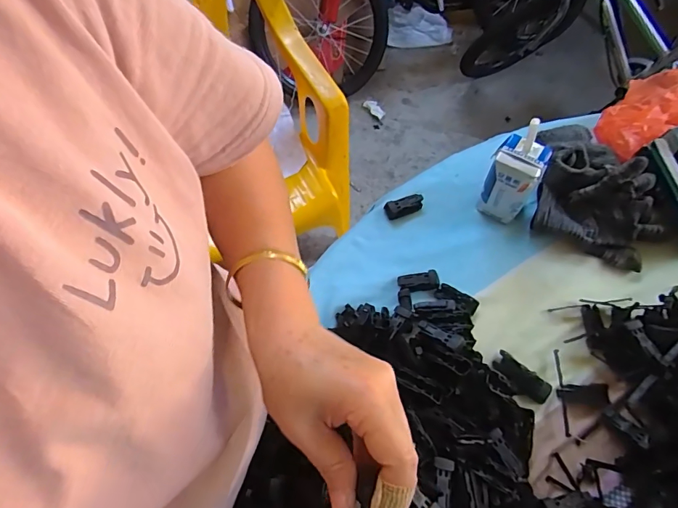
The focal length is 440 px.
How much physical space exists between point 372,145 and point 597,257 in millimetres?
1261

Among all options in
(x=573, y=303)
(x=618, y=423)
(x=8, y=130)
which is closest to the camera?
(x=8, y=130)

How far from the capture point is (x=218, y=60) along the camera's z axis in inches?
9.30

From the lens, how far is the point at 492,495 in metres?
0.386

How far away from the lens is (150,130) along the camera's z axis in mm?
202

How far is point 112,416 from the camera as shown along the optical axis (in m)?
0.176

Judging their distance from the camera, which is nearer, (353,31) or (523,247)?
(523,247)

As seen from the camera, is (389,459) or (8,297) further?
(389,459)

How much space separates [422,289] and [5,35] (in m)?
0.435

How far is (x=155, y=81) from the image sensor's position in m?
0.211

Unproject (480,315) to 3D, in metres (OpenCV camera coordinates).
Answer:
(0.158, 0.069, 0.487)

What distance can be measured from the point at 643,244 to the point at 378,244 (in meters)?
0.310

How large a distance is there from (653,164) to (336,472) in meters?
0.498

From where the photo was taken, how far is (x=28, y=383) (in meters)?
0.159

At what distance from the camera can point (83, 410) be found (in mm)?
169

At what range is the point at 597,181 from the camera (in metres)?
0.492

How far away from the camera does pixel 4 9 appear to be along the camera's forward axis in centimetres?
14.2

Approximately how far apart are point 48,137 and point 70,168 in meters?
0.012

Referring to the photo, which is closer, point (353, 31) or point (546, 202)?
point (546, 202)

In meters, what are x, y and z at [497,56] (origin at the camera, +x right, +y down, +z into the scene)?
(0.630, -0.785, 1.730)

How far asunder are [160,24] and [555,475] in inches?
19.41

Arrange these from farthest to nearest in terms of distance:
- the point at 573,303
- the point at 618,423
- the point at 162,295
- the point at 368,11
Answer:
the point at 368,11 → the point at 573,303 → the point at 618,423 → the point at 162,295

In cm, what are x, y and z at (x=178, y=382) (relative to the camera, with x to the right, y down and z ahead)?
(-7.4, 5.9, 20.2)
